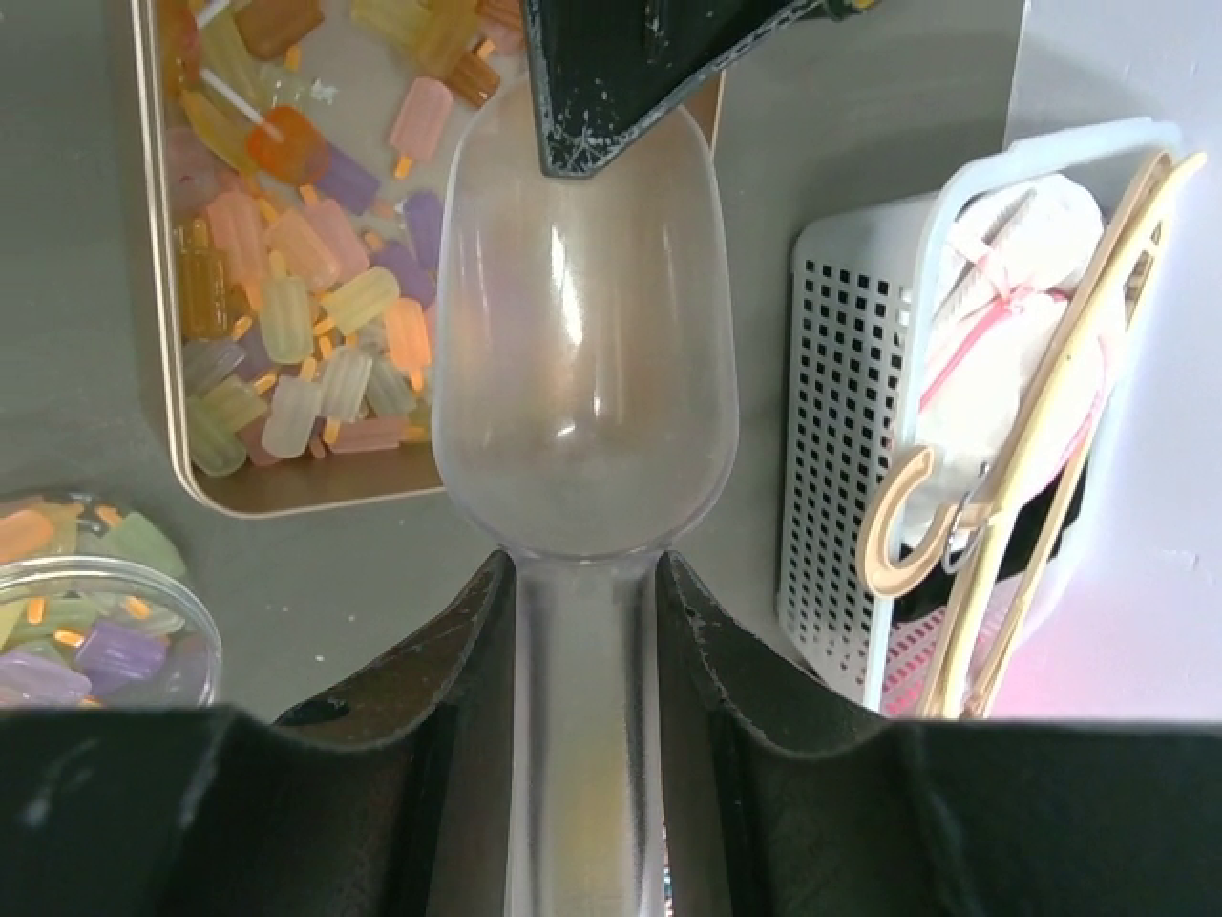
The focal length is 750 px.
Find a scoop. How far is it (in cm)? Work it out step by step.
Pixel: (587, 402)
Opposite edges: (455, 499), (715, 499)
Size in pixels = 715 - 455 = 260 px
True size: about 4.7 cm
Distance from the camera = focal length * true size / size in pixels = 750 * 4.7 / 260 = 13.6 cm
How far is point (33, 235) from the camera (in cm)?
21.0
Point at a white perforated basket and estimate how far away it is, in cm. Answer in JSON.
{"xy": [863, 262], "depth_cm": 35.1}
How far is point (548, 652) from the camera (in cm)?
12.6
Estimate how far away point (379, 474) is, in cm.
25.8
